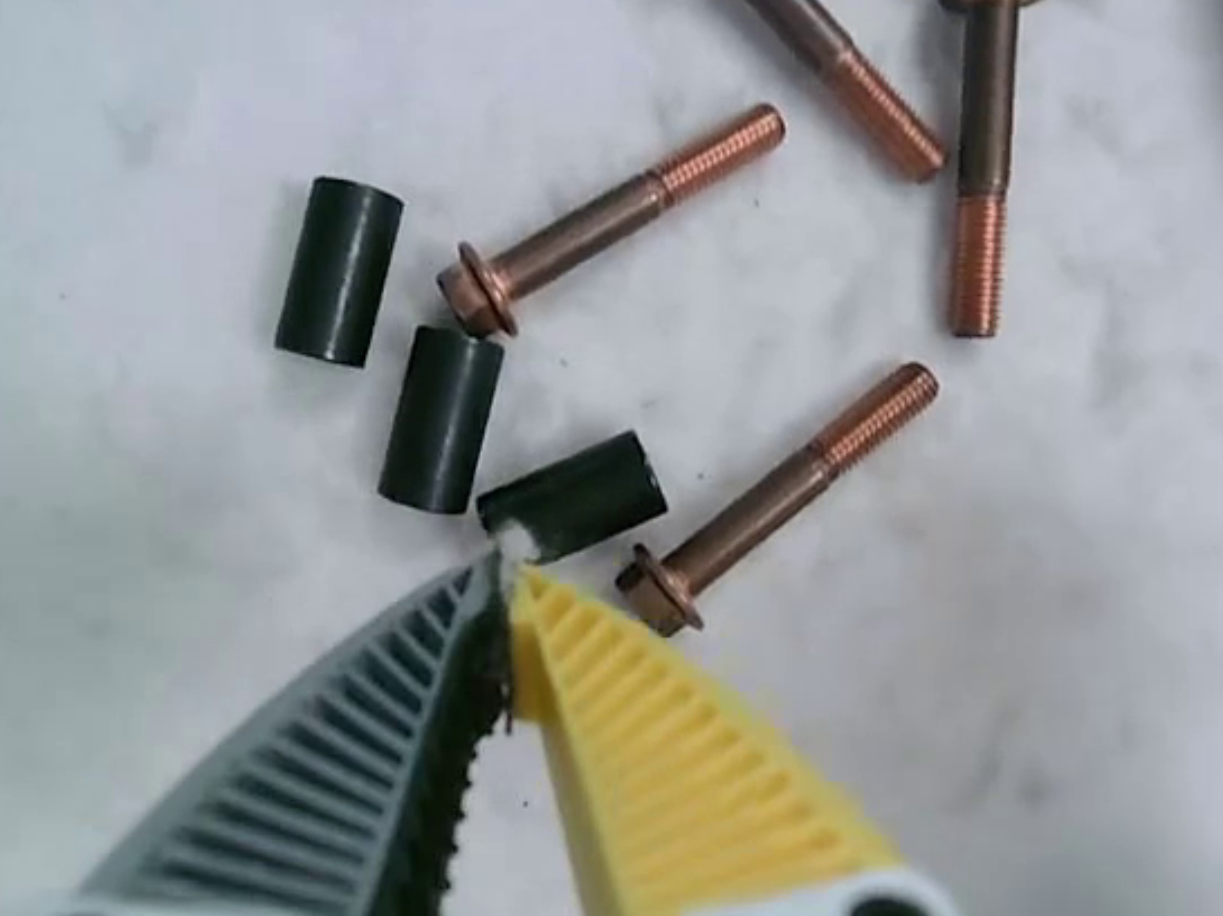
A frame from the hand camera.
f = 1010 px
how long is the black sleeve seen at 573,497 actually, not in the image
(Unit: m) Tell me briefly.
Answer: 0.025 m, roughly.
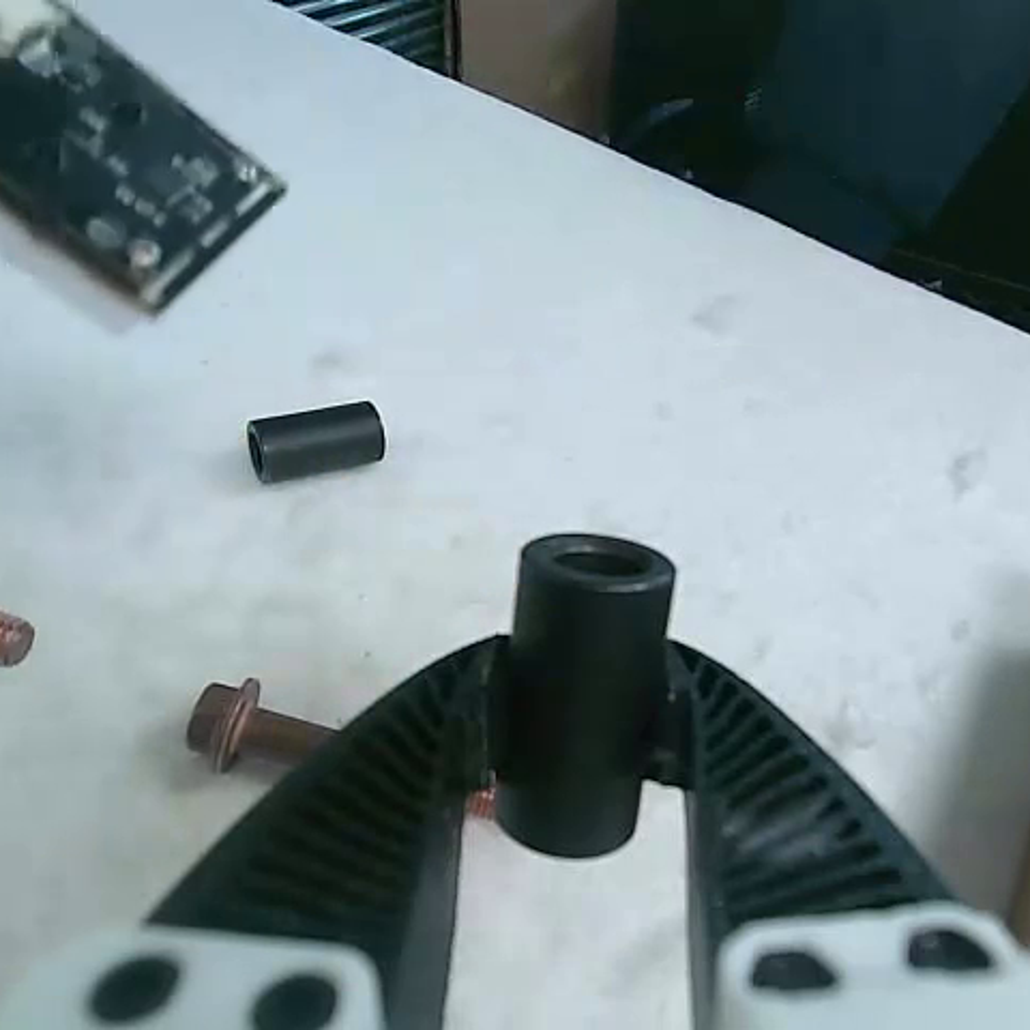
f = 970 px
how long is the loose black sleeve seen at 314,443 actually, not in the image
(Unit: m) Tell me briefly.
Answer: 0.035 m, roughly.
